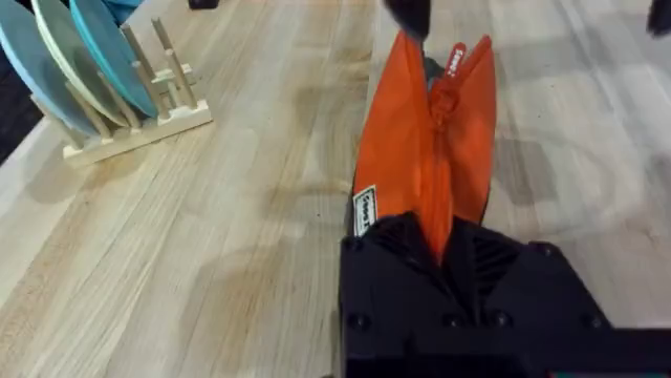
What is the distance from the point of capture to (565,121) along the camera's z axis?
1.128ft

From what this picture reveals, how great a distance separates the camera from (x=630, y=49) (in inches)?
15.95

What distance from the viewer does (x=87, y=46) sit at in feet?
0.874

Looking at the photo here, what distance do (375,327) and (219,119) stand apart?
297mm

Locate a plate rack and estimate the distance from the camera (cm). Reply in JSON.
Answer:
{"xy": [105, 78], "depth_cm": 28.5}

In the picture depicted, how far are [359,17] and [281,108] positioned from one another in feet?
0.598

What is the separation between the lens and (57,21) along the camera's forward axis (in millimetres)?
269

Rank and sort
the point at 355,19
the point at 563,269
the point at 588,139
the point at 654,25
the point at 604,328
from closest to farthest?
the point at 604,328 → the point at 563,269 → the point at 654,25 → the point at 588,139 → the point at 355,19

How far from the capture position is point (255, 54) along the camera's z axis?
0.427m

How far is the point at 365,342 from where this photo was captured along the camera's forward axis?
109 mm

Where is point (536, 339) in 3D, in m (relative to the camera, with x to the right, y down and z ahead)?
(0.055, 0.040, 0.103)

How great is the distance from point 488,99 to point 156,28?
29.6cm

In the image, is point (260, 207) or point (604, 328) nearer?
point (604, 328)

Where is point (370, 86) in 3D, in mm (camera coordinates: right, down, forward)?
(38, -106, 383)

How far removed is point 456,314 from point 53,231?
1.002ft

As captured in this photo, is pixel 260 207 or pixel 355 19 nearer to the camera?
pixel 260 207

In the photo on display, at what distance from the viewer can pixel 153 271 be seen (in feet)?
0.881

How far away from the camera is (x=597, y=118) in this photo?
0.344 meters
